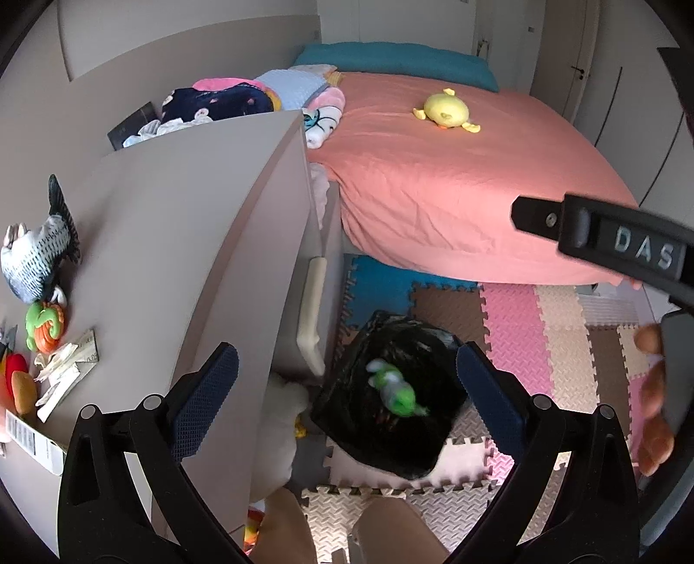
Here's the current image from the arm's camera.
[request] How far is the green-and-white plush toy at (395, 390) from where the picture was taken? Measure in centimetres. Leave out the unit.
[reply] 71.3
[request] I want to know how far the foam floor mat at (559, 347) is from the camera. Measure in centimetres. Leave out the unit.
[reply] 81.1
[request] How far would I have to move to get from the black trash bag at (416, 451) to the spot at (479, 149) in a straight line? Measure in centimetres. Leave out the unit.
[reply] 96.7
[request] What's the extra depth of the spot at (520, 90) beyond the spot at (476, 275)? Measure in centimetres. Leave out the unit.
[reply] 145.6
